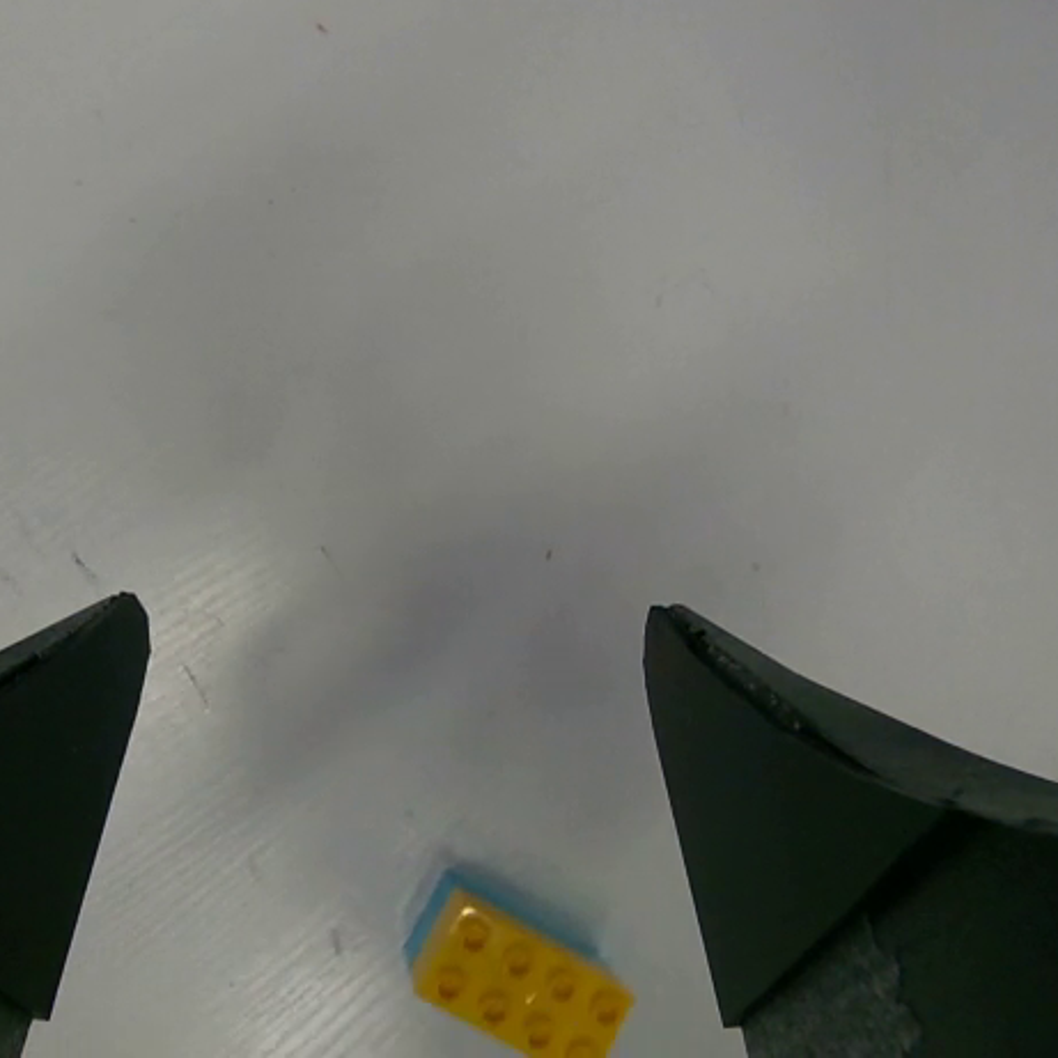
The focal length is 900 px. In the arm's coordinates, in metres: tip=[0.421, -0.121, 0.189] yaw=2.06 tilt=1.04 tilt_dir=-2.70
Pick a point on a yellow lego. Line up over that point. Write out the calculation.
Yellow lego: at (485, 967)
Spot straight below the gripper: (370, 638)
Error right in the picture ≈ 0.037 m
Error up in the picture ≈ -0.101 m
Picture right, in the arm's axes = (cos(yaw), sin(yaw)) = (cos(2.06), sin(2.06)) = (-0.470, 0.883)
Picture up, in the arm's axes = (-sin(yaw), cos(yaw)) = (-0.883, -0.470)
Move = error right × picture right + error up × picture up = 0.037 × (-0.470, 0.883) + (-0.101) × (-0.883, -0.470) = (0.072, 0.080) m
Target = tip + move = (0.421, -0.121) + (0.072, 0.080) = (0.493, -0.041) m
Distance to move = √(0.072² + 0.080²) = 0.108 m
Lined up to begin with (within 0.02 m)? 0.108 ≥ 0.02, so no
